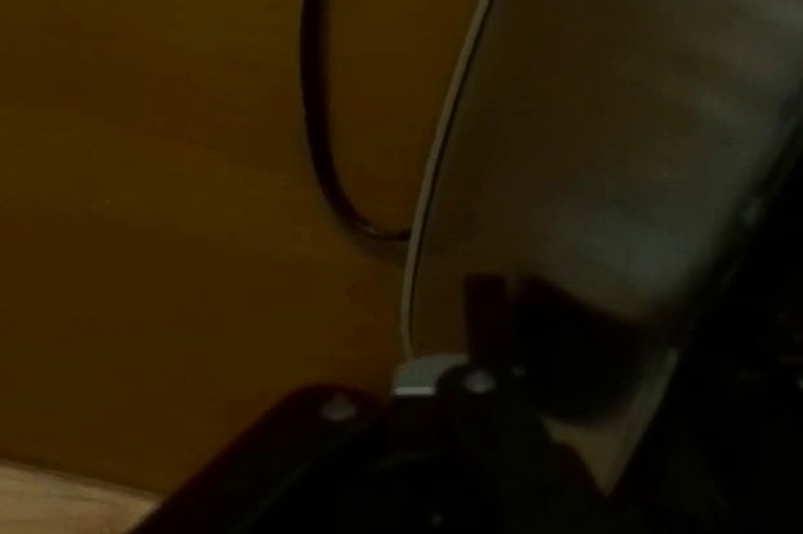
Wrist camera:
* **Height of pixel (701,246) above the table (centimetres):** 17.6
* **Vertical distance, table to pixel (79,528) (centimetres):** 2.5
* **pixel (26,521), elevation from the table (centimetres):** 2.8
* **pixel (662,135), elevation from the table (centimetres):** 16.6
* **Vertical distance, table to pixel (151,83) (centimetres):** 0.0
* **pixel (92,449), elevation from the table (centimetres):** 0.0
